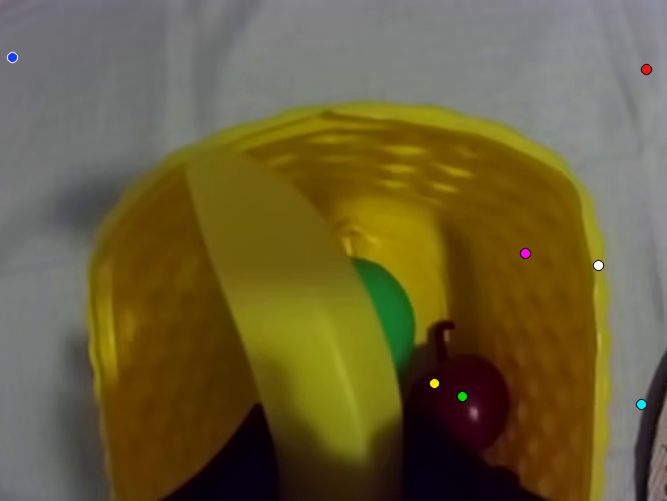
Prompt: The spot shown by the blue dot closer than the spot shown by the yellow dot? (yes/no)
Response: No.

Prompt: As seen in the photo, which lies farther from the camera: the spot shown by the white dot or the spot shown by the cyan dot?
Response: The spot shown by the cyan dot is deeper.

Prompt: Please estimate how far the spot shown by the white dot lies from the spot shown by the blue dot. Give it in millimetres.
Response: I'd say 398 mm.

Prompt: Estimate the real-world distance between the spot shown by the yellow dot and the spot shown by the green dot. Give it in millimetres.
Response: About 15 mm.

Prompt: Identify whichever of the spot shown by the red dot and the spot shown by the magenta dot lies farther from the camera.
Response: It's the spot shown by the red dot.

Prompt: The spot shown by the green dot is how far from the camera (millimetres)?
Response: Maybe 236 mm.

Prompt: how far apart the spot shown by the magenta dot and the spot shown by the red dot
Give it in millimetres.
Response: Best guess: 172 mm.

